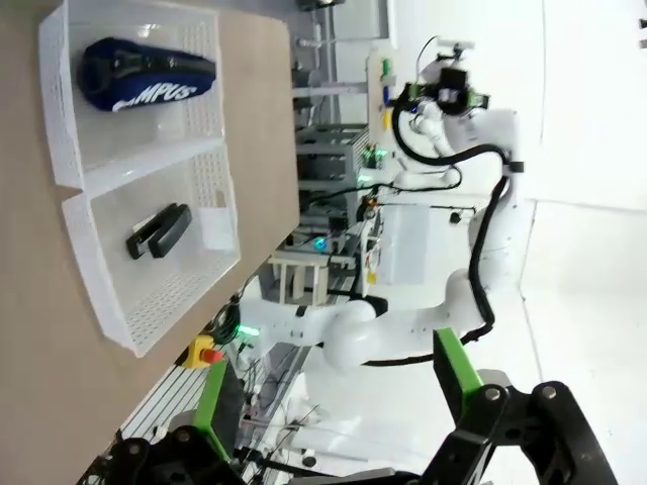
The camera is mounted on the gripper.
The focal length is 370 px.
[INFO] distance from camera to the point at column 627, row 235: 142 inches
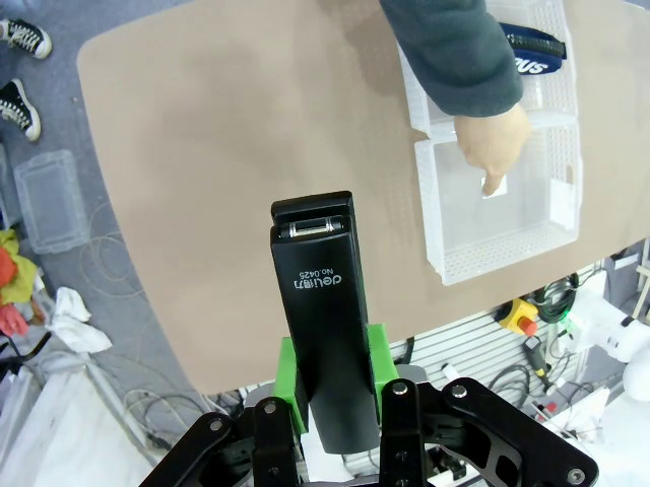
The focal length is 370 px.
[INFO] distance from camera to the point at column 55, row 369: 56 inches
